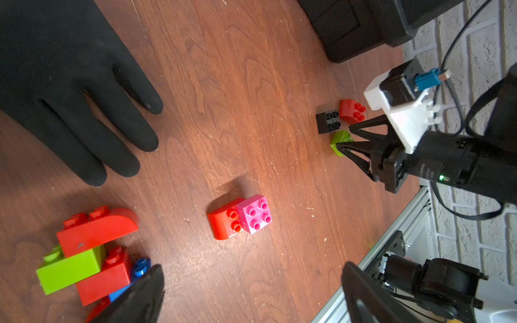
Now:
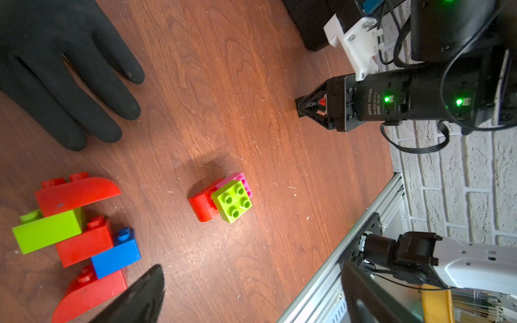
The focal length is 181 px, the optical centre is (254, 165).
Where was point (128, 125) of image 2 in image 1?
[146, 155]
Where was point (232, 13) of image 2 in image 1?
[252, 30]
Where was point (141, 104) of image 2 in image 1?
[159, 133]
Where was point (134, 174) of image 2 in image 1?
[152, 204]
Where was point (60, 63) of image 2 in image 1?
[82, 102]
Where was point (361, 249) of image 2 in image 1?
[381, 272]
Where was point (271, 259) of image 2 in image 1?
[286, 283]
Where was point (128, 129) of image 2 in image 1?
[146, 158]
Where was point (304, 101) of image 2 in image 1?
[327, 119]
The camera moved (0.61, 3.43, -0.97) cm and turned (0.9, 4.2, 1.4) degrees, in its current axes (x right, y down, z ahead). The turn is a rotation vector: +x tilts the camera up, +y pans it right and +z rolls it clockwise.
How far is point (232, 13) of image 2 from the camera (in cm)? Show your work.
Same point in image 1: (252, 30)
Lens distortion: small, but non-square pixels can throw off triangulation
Depth ≈ 25.9 cm
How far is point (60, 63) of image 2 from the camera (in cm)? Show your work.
Same point in image 1: (82, 102)
Lens distortion: small, but non-square pixels can throw off triangulation
Depth ≈ 14.4 cm
